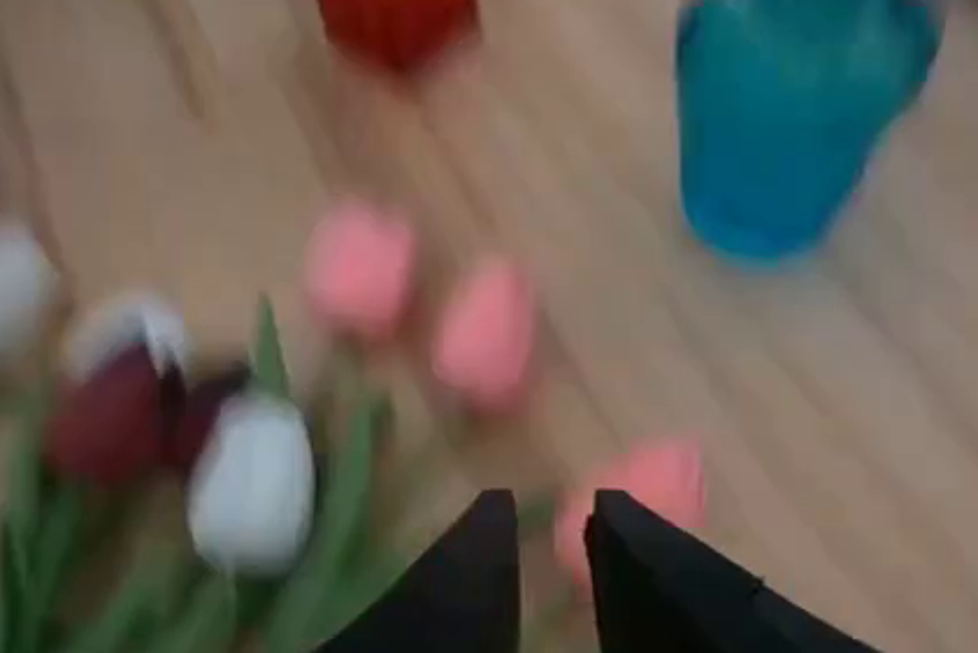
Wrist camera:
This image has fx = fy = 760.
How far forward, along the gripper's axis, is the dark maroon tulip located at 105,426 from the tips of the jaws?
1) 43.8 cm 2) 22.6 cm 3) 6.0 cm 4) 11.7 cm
4
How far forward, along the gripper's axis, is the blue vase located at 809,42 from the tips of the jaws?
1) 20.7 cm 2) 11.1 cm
2
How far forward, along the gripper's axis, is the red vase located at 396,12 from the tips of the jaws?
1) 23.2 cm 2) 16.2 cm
1
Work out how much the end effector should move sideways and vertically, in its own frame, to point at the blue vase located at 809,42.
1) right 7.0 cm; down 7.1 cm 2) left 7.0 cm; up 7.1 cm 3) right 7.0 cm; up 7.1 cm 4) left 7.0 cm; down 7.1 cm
3
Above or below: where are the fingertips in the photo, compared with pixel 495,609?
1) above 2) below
1
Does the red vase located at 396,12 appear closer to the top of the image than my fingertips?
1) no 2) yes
2
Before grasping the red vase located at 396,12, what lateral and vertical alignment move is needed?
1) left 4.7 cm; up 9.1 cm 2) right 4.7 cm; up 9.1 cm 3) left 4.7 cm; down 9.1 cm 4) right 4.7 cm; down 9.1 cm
1
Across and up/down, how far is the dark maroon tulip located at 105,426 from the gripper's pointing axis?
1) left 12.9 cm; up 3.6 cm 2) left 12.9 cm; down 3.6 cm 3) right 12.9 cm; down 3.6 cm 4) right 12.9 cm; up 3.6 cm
2
